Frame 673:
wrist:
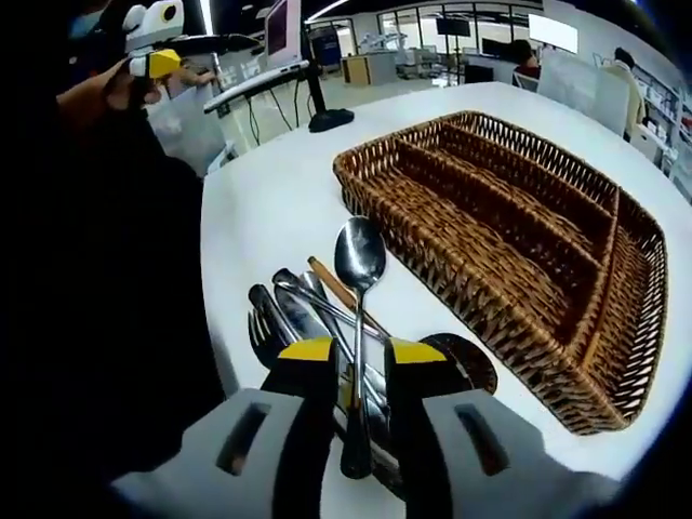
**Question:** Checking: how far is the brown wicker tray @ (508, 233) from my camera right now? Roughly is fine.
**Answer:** Around 17 cm.

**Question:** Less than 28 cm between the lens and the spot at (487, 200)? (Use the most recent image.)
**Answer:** Yep.

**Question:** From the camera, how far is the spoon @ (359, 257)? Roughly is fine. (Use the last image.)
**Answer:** Around 18 cm.

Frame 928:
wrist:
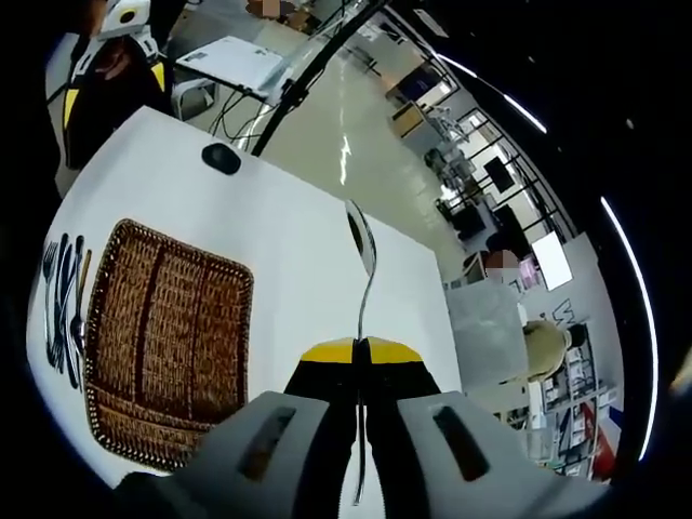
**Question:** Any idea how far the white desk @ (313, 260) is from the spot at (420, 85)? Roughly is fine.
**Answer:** Around 633 cm.

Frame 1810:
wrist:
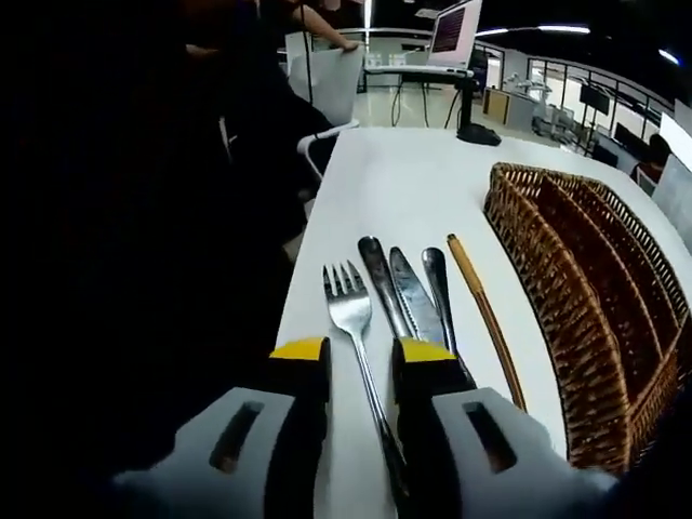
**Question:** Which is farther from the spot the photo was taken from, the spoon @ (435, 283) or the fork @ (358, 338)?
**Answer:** The spoon.

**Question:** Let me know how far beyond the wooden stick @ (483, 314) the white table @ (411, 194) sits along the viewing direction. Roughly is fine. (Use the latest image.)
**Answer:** Around 12 cm.

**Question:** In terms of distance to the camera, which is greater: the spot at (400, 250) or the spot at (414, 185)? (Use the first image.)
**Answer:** The spot at (414, 185).

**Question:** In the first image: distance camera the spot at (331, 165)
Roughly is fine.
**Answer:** Around 32 cm.

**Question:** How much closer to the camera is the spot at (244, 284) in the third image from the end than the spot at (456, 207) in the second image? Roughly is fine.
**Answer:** 422 cm.

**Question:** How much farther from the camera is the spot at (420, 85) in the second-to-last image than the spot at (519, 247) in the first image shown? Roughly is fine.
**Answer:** 476 cm.

